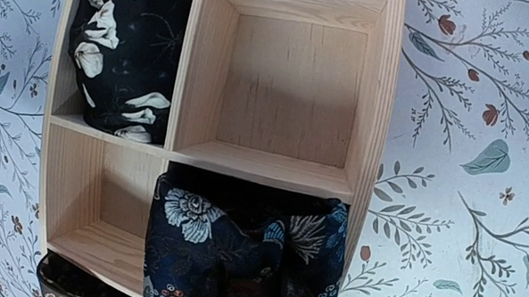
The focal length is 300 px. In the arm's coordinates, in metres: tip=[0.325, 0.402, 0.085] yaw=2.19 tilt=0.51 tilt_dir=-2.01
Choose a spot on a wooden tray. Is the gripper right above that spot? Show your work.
Wooden tray: pixel (284, 92)
Spot straight below the gripper: (248, 277)
Gap right in the picture ≈ 0.003 m
Gap up in the picture ≈ 0.068 m
Picture right, in the arm's axes = (cos(yaw), sin(yaw)) = (cos(2.19), sin(2.19)) = (-0.580, 0.814)
Picture up, in the arm's axes = (-sin(yaw), cos(yaw)) = (-0.814, -0.580)
Move = gap right × picture right + gap up × picture up = 0.003 × (-0.580, 0.814) + 0.068 × (-0.814, -0.580) = (-0.057, -0.037) m
New position = tip + move = (0.325, 0.402) + (-0.057, -0.037) = (0.268, 0.365) m
Length of the move = √((-0.057)² + (-0.037)²) = 0.068 m
Lined up (within 0.02 m)? 0.068 ≥ 0.02, so no
